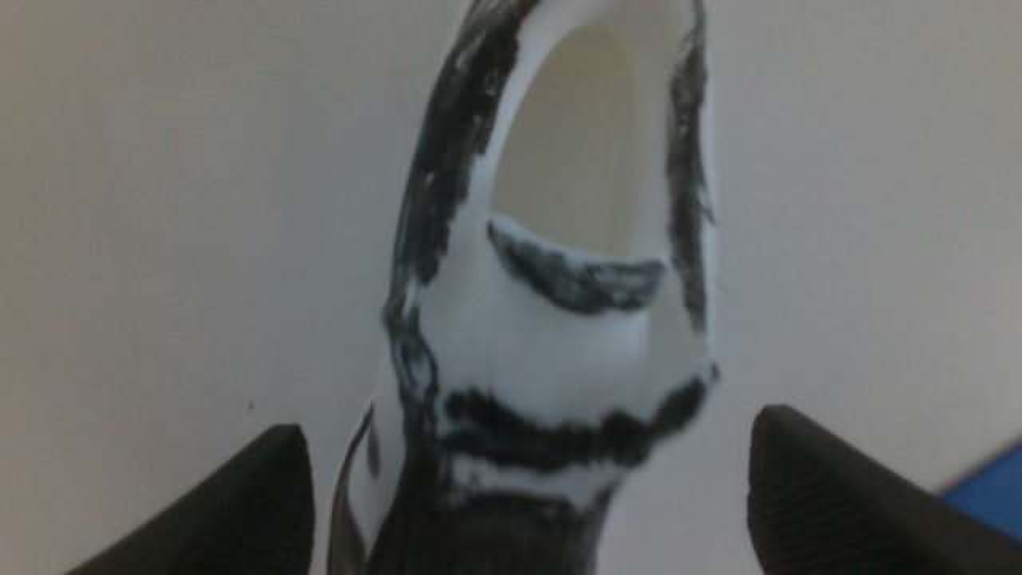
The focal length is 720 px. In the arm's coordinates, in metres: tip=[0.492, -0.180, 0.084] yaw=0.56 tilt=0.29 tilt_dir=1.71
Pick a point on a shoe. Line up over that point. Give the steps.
Shoe: at (543, 320)
Where the gripper would land: (534, 476)
Offset right in the image ≈ 0.003 m
Offset up in the image ≈ 0.025 m
Image right, in the arm's axes = (cos(yaw), sin(yaw)) = (cos(0.56), sin(0.56)) = (0.847, 0.531)
Image up, in the arm's axes = (-sin(yaw), cos(yaw)) = (-0.531, 0.847)
Move = offset right * image right + offset up * image up = 0.003 * (0.847, 0.531) + 0.025 * (-0.531, 0.847) = (-0.011, 0.023) m
New position = tip + move = (0.492, -0.180) + (-0.011, 0.023) = (0.481, -0.157) m
Distance to move = sqrt((-0.011)^2 + 0.023^2) = 0.025 m
Already lined up (within 0.02 m)? 0.025 >= 0.02, so no
